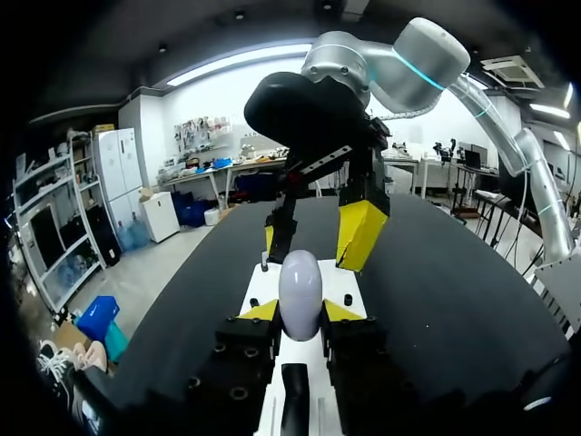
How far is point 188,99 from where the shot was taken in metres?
2.417

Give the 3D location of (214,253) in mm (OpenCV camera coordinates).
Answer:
(-191, 54, 378)

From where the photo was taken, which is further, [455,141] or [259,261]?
[455,141]

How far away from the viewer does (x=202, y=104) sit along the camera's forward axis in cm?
248.7

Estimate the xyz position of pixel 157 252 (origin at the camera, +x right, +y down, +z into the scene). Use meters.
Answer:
(-1.879, 0.302, 1.927)

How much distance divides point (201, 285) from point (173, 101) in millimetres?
4004

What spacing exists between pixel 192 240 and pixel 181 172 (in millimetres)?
1334

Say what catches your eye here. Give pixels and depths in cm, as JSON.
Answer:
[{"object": "pale lavender earbud case", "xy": [300, 289], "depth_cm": 8.7}]

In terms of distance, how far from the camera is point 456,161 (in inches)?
89.03

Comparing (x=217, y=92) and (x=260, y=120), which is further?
(x=217, y=92)

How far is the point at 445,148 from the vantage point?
7.203 feet

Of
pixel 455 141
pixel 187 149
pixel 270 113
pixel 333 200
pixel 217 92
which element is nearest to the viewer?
pixel 270 113

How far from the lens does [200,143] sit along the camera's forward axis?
9.038ft

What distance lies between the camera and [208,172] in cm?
239.6

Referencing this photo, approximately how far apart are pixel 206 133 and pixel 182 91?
45.12 inches

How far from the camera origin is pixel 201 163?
114.99 inches

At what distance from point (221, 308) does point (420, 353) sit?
264 mm

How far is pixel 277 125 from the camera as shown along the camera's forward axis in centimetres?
14.7
